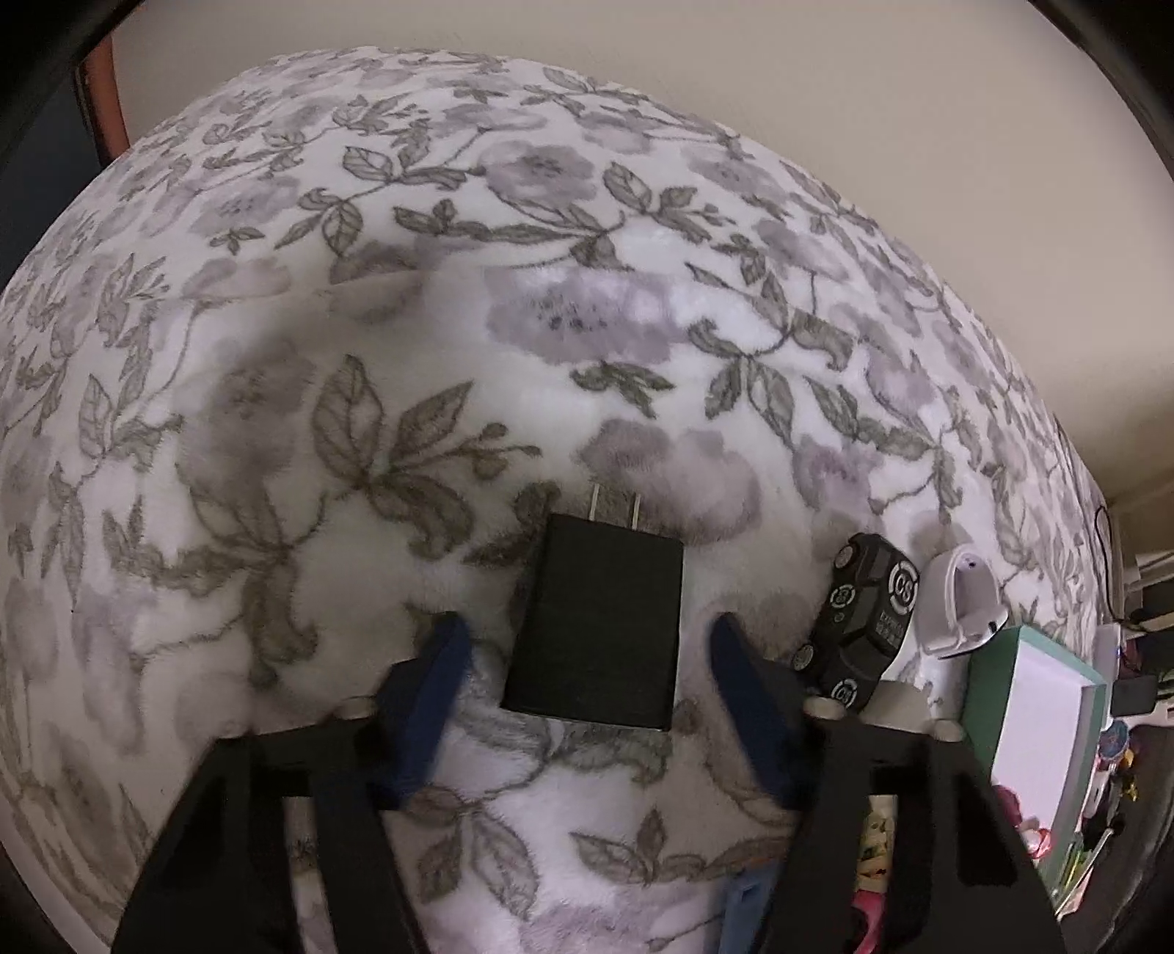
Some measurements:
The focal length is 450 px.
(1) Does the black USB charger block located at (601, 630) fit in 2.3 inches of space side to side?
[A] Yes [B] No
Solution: A
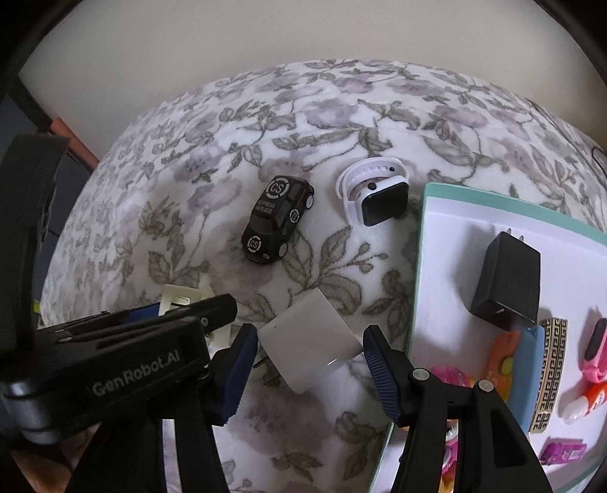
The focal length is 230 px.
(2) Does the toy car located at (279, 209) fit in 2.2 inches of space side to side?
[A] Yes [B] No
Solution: A
